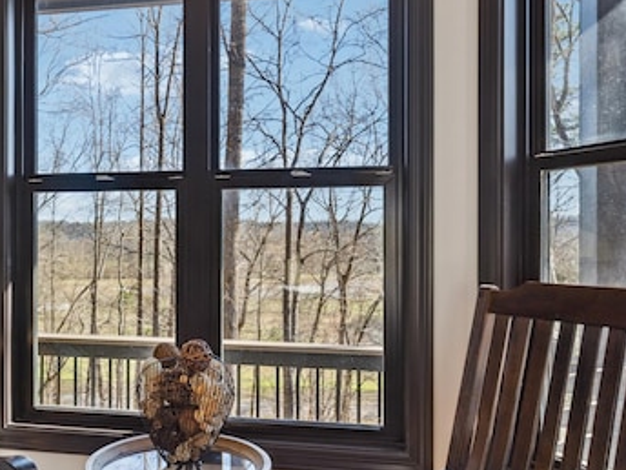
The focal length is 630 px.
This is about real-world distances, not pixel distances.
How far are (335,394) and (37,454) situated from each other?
42.4 inches

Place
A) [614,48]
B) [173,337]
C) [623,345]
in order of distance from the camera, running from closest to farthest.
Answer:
[623,345], [614,48], [173,337]

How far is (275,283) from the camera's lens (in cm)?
214

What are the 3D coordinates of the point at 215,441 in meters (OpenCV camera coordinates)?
(-0.30, 0.63, 1.86)

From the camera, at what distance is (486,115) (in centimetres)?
198

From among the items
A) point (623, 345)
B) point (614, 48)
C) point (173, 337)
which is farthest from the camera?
point (173, 337)

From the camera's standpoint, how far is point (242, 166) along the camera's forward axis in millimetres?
2156

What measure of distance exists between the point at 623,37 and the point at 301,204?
1000 millimetres

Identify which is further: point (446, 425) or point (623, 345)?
point (446, 425)

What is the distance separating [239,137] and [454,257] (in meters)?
0.81

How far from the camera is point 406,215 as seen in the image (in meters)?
2.07

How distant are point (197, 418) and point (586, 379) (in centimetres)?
97

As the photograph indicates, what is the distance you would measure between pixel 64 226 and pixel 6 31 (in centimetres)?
72

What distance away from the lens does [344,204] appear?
2122 mm

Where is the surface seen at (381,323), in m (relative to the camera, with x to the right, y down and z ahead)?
(0.22, 0.29, 2.11)

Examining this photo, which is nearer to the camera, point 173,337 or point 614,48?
point 614,48

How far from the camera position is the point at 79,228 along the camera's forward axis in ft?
7.15

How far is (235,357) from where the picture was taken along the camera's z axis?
215 cm

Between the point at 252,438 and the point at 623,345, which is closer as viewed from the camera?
the point at 623,345

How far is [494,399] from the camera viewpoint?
1704 mm

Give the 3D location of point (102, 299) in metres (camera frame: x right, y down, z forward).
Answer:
(-0.76, 0.23, 2.17)

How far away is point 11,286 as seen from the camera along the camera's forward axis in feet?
7.02

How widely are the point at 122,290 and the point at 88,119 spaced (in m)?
0.63
